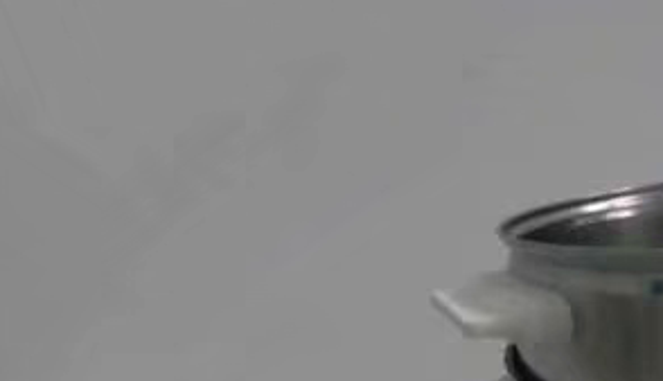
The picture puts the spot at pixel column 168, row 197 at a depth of 64.4 cm.
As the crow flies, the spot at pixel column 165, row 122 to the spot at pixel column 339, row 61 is 15.9 cm.
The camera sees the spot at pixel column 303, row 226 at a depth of 65.8 cm.
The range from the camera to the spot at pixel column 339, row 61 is 65.5 cm.
